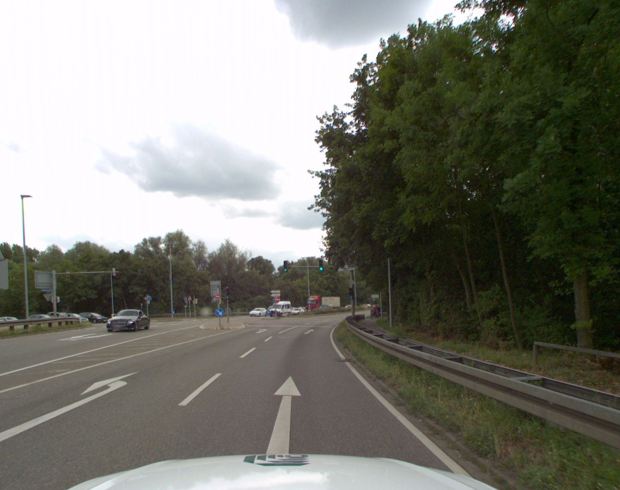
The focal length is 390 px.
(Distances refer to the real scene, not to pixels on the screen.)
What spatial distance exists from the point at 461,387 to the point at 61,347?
14747 millimetres

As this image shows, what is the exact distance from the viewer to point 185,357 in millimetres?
11514

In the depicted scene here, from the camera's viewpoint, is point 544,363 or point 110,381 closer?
point 110,381

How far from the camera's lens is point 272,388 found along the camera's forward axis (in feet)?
23.1

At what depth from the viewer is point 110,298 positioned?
6766 centimetres

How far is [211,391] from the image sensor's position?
6598 mm

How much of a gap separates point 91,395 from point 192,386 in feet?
5.85

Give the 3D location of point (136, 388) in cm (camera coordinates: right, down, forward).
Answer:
(-323, 261, 670)

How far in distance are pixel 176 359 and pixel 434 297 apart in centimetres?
1219

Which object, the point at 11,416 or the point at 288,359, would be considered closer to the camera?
the point at 11,416

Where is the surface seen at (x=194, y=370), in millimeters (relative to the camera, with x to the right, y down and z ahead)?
(-2788, 2974, 8944)

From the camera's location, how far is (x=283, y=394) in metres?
6.56

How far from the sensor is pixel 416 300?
72.9ft

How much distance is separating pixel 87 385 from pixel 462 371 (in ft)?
21.5

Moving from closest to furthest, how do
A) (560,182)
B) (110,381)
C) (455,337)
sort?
1. (110,381)
2. (560,182)
3. (455,337)

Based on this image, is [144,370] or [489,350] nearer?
[144,370]

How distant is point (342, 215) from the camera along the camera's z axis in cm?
1795

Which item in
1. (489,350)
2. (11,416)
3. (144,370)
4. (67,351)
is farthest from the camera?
(67,351)

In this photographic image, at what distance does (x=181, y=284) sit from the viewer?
73975 millimetres

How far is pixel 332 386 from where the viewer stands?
7.46 metres

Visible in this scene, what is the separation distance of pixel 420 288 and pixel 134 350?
13708mm

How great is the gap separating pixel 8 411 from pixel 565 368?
9.54m

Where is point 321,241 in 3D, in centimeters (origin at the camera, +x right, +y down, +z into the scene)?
(76, -19, 3254)
